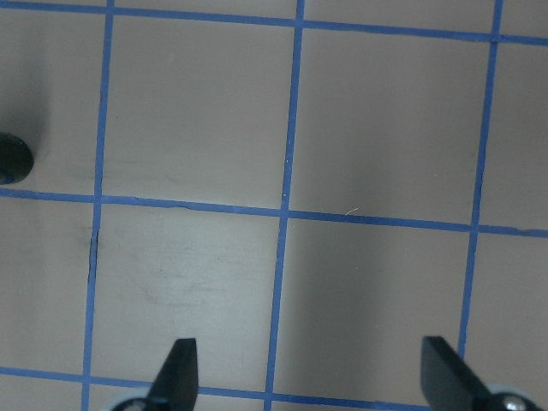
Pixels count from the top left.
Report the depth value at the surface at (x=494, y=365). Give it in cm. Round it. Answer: 51 cm
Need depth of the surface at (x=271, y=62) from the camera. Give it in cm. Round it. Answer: 50 cm
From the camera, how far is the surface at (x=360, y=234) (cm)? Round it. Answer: 51 cm
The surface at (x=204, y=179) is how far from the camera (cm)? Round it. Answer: 51 cm
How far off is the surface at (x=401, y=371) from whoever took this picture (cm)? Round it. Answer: 51 cm
